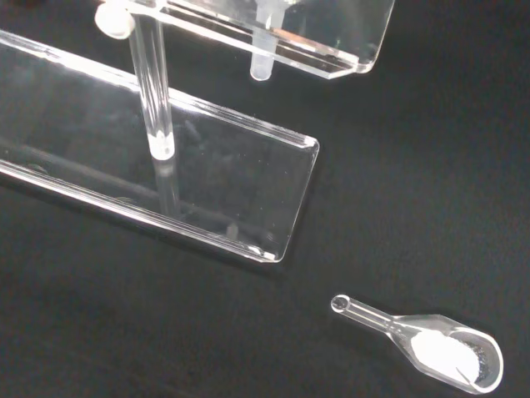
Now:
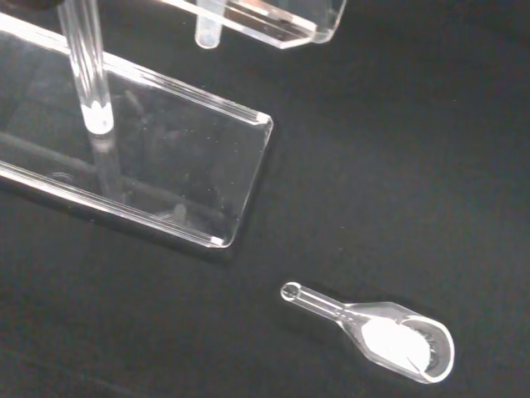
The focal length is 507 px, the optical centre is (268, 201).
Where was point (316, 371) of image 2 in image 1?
[366, 381]
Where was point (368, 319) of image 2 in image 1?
[417, 331]
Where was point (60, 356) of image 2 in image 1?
[130, 362]
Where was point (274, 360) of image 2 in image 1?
[326, 370]
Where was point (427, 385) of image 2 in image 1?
[478, 395]
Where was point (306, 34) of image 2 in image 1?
[350, 66]
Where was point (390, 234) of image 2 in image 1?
[436, 249]
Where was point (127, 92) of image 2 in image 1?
[186, 121]
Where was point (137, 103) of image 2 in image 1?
[195, 132]
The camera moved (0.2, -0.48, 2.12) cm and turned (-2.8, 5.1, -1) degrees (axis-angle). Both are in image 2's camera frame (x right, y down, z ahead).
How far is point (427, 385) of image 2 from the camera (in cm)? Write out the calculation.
In image 1: (478, 395)
Lens distortion: small
Without the rotation = (478, 395) rotated by (2.8, -5.1, 1) degrees = (421, 365)
Parallax in y = 365 − 385 = -20 px
Pixels from centre = 365 − 201 = 164 px
Depth = (focal length × move down − pixels from centre × move ahead) ÷ parallax = (507 × (-0.48) − 164 × 2.12) ÷ (-20) = (-243.36 − 347.68) ÷ (-20) = -591.04 ÷ (-20) = 29.6 cm
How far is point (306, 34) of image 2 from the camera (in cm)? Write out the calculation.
In image 1: (350, 66)
Lens distortion: small
Without the rotation = (350, 66) rotated by (2.8, -5.1, 1) degrees = (308, 42)
Parallax in y = 42 − 34 = 8 px, too small to triangulate
Depth ≈ 14.1 cm
